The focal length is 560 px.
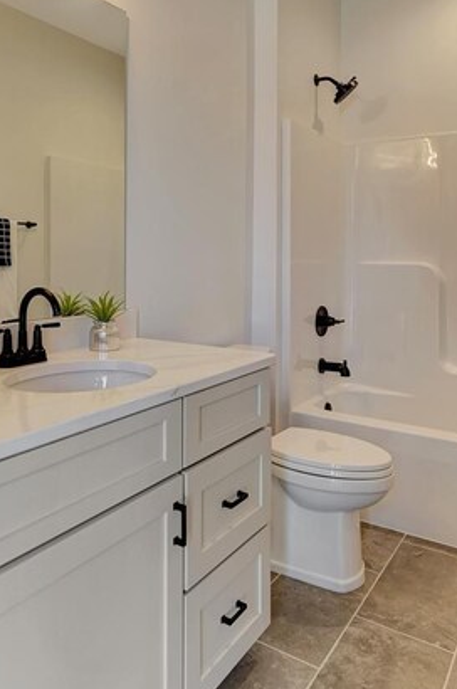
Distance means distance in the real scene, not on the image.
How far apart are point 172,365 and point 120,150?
74cm

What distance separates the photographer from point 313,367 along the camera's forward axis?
283cm

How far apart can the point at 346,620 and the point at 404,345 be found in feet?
4.77

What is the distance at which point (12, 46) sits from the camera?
134 cm

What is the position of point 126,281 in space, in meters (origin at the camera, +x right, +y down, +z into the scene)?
(-0.34, -0.22, 1.80)

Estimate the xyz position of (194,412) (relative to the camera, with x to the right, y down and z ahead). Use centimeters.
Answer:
(-9, 14, 133)

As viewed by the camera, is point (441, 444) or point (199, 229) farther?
point (441, 444)

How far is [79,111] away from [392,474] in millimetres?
1627

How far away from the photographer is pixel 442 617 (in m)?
2.15

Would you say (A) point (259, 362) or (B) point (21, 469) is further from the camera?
(A) point (259, 362)

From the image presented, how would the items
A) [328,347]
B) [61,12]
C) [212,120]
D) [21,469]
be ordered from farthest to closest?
[328,347], [212,120], [61,12], [21,469]

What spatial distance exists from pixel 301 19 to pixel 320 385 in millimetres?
1795

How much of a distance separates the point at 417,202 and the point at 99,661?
8.47 ft

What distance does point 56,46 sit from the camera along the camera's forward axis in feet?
4.77

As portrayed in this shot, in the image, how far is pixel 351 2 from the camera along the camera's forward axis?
2.97 metres

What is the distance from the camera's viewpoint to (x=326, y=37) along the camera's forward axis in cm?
286

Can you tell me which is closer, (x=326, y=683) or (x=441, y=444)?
(x=326, y=683)

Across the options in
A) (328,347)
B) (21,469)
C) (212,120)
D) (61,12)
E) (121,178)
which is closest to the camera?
(21,469)

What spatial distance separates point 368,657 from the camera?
193 centimetres

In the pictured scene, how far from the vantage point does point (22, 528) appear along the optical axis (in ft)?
3.04

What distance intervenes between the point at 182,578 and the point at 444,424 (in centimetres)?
204

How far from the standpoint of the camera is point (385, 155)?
302cm

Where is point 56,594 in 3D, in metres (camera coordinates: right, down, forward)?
(-0.30, 0.41, 1.02)
